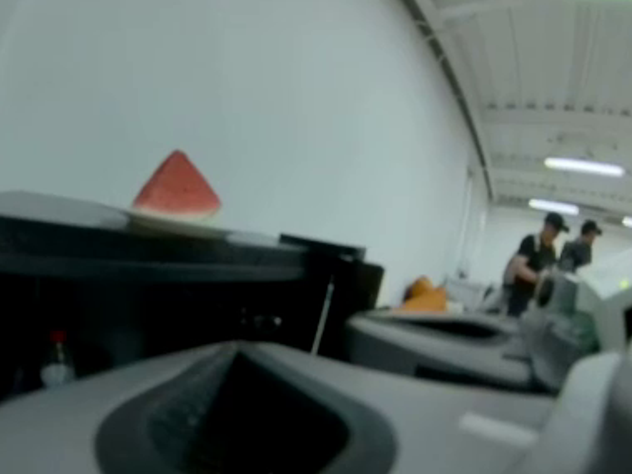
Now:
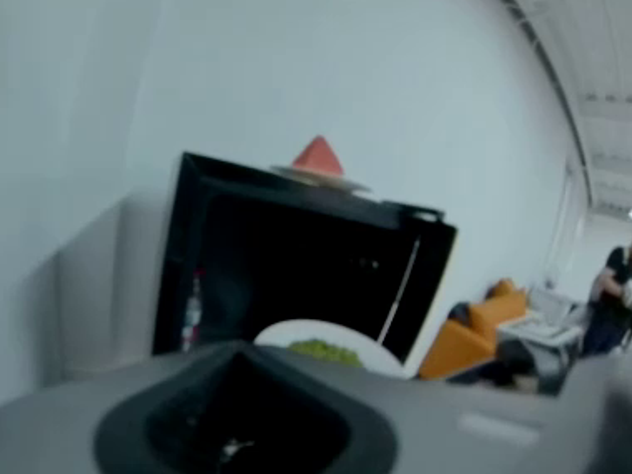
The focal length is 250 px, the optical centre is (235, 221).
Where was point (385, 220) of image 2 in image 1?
[286, 269]
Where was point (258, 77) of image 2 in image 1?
[137, 80]
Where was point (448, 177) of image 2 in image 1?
[359, 188]
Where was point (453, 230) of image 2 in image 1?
[377, 269]
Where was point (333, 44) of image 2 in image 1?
[232, 45]
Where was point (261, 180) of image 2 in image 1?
[39, 239]
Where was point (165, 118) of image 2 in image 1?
[16, 134]
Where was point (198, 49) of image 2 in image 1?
[64, 45]
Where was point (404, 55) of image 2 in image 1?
[312, 62]
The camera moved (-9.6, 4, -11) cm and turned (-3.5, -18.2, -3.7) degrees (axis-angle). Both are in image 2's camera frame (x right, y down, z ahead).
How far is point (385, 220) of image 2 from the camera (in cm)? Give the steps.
In image 1: (286, 269)
Lens distortion: too large to triangulate
Depth ≈ 32.5 cm
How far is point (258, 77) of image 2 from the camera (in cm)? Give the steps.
In image 1: (137, 80)
Lens distortion: too large to triangulate
Depth ≈ 62.1 cm
